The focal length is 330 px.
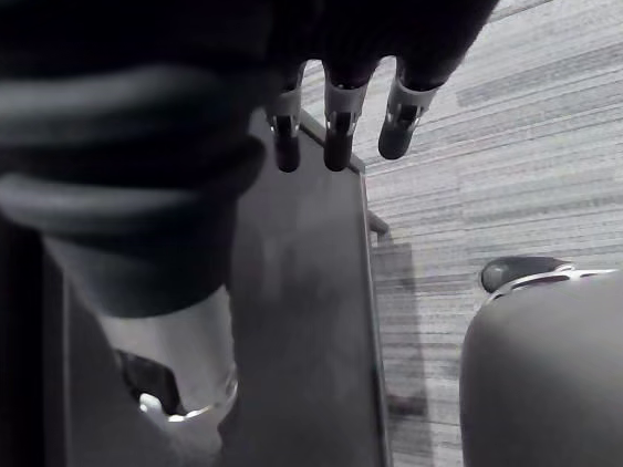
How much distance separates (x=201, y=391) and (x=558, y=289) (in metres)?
0.182

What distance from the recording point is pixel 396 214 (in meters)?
0.684

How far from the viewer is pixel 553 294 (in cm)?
17.3

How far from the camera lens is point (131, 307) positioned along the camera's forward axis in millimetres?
59

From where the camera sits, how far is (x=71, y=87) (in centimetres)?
4.1

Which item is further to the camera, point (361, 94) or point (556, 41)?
point (556, 41)

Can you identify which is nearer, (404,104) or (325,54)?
(325,54)

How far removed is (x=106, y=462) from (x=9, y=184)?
0.356 ft

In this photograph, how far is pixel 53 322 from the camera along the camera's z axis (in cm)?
10.0

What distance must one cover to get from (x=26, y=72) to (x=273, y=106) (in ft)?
0.306

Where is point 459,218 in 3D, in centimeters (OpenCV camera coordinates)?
(26.7, -2.7, 62.8)

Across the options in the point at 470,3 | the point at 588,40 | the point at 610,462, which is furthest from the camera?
the point at 588,40

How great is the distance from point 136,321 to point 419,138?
69.5cm

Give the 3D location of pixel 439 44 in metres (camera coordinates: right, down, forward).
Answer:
(0.028, -0.041, 0.076)

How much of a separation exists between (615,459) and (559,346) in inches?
1.67

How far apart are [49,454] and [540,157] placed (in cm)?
69.6

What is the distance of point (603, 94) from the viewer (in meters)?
0.553

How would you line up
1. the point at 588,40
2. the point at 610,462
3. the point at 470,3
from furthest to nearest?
the point at 588,40
the point at 610,462
the point at 470,3

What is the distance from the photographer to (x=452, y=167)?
2.118 ft

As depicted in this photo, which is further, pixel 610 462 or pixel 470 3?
pixel 610 462

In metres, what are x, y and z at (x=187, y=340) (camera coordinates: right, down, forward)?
(-0.026, 0.022, 0.068)

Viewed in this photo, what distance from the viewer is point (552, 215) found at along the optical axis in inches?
22.24

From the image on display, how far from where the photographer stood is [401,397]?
63.4cm
